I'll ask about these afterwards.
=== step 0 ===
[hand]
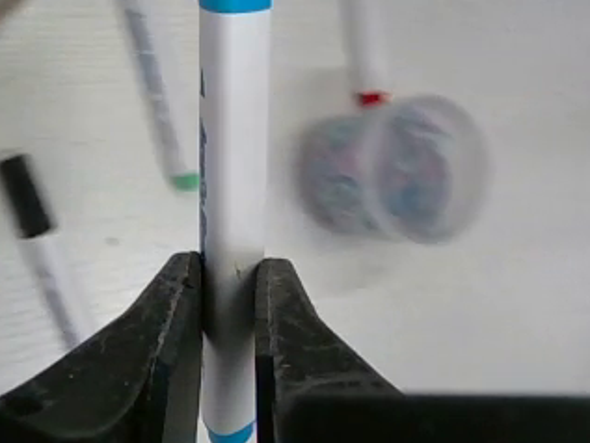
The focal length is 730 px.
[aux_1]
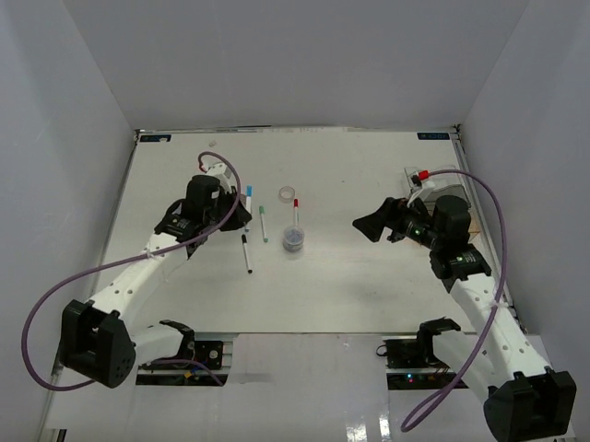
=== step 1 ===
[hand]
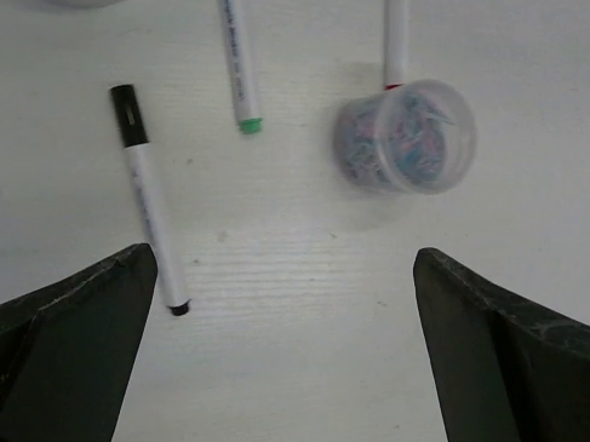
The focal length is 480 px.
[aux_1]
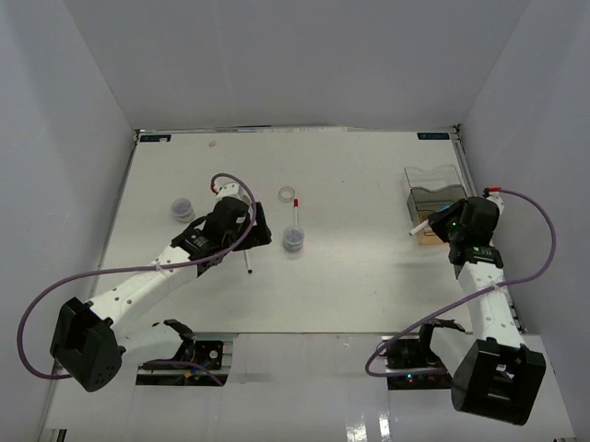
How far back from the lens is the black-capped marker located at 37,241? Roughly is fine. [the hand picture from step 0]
27 centimeters
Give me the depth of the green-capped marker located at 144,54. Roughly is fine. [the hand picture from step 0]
28 centimeters
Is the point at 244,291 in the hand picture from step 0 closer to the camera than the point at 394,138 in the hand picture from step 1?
yes
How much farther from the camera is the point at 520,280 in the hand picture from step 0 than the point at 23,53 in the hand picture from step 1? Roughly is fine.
16 centimeters
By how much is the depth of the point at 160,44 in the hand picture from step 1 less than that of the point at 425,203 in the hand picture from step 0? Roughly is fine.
6 centimeters
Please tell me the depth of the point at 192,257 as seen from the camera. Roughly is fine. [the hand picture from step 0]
14 centimeters
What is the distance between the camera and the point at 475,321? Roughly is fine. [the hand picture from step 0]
37 centimeters
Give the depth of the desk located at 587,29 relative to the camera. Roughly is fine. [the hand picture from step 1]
33 centimeters
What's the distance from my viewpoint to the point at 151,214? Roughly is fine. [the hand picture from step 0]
29 centimeters
